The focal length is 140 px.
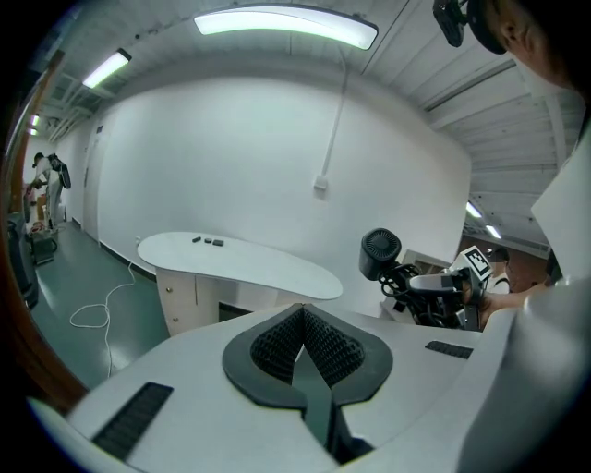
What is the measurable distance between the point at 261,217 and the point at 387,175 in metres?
1.110

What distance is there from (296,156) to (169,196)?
1208 mm

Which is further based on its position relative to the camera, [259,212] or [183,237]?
[259,212]

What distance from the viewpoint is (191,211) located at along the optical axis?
3.404ft

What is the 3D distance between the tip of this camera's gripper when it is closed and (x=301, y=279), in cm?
65.3

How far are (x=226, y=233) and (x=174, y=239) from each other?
16.12 inches

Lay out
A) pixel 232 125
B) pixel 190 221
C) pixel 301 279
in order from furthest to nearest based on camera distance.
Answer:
pixel 190 221 > pixel 232 125 > pixel 301 279

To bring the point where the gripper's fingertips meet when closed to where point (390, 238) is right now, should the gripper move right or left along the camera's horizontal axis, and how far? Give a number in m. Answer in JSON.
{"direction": "right", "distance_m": 0.163}

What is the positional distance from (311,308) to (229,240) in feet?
3.458

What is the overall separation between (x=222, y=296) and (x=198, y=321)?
50.4cm

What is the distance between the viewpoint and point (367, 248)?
23.6 cm

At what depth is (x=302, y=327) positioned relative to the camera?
0.097 metres

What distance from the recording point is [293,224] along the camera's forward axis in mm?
1085

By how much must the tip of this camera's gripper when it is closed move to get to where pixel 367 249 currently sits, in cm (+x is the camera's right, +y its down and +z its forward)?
(11.9, -3.0, 12.4)

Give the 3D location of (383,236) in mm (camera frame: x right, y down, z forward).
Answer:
(161, -2, 235)

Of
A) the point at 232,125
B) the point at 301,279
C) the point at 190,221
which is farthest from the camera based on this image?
the point at 190,221

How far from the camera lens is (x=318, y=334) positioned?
3.26 inches

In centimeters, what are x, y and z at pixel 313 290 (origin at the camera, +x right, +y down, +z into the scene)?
(7.9, 26.3, 65.4)

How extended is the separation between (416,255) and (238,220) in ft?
5.112

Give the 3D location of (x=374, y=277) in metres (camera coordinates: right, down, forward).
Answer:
(0.155, 0.082, 0.254)

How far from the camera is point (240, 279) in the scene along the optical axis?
0.586 metres

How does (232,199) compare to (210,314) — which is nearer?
(210,314)

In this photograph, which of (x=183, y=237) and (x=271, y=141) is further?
(x=271, y=141)

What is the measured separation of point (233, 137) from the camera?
93.3 cm

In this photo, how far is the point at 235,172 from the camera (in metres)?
0.992

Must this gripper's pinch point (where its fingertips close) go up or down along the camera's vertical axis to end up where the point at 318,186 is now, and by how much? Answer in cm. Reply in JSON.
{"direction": "up", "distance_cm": 43.1}

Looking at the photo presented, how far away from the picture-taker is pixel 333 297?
626mm
